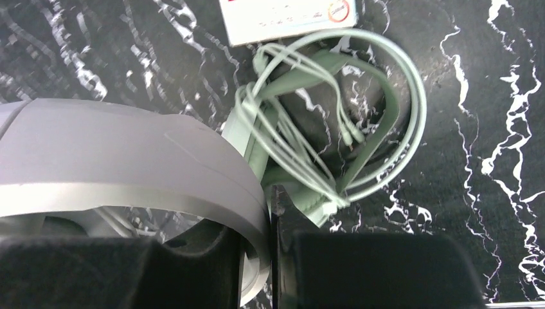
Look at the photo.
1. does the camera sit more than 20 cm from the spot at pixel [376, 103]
Yes
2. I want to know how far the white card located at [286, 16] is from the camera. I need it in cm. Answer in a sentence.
In this image, the depth of the white card located at [286, 16] is roughly 23.5 cm.
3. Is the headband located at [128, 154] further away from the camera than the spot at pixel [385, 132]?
No
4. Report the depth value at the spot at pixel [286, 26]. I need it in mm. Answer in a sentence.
The spot at pixel [286, 26] has a depth from the camera of 239 mm.
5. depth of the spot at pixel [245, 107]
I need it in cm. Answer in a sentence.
The z-distance from the camera to the spot at pixel [245, 107] is 25.2 cm.
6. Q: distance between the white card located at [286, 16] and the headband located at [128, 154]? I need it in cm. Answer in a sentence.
A string stretched from the white card located at [286, 16] to the headband located at [128, 154] would measure 20.8 cm.
